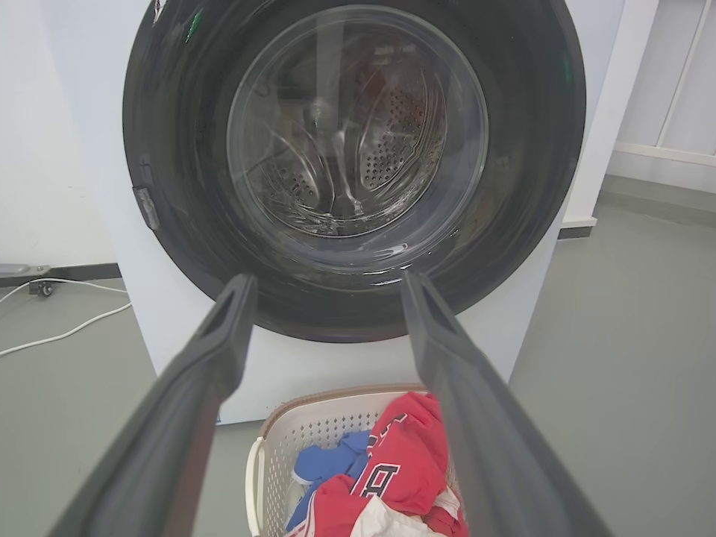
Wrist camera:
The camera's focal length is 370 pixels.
<question>Could you tell me how far apart pixel [518, 170] and pixel [108, 267] really are? Measure in inches. Just the number.</question>
<answer>44.1</answer>
<question>What distance is pixel [364, 317] from the camera at? Measure in inches. Just the number.</question>
<answer>19.7</answer>
<question>How far away does pixel [583, 222] sit from the point where this was shot? Measure in inches. Just the number.</question>
<answer>50.9</answer>
<question>Could you estimate how far pixel [108, 267] is from the camera? Measure in inches. Just the number.</question>
<answer>41.2</answer>
<question>Find the distance between pixel [259, 505] and the camera. Measure in inches. Just the number.</question>
<answer>16.1</answer>
<question>From where this photo was taken, how far away is pixel [475, 245]? Measure in inches. Just the number.</question>
<answer>18.6</answer>
<question>Judging from the image, how far is pixel [475, 245] from pixel [259, 505]? Measure in inches. Just the number.</question>
<answer>15.7</answer>
<question>Between pixel [682, 60] and pixel [518, 170], what's closest to the camera?</question>
<answer>pixel [518, 170]</answer>
